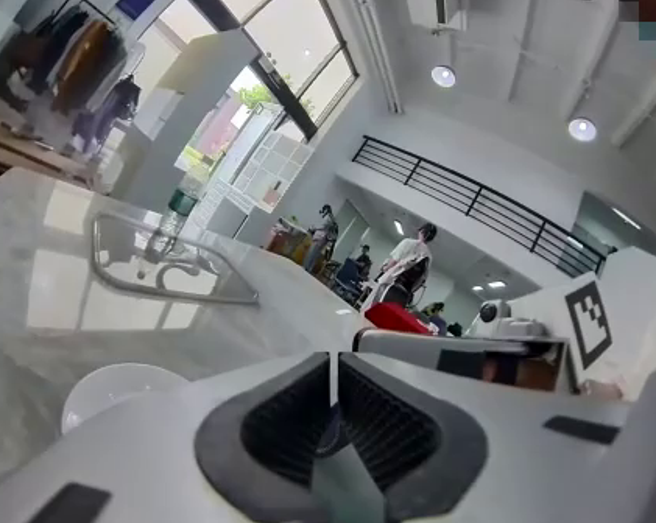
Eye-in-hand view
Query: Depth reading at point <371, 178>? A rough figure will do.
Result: 5.1 metres
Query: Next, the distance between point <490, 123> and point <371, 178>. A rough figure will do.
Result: 3.3 metres
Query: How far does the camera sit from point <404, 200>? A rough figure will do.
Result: 4.8 metres
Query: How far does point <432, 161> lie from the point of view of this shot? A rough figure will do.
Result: 4.8 metres
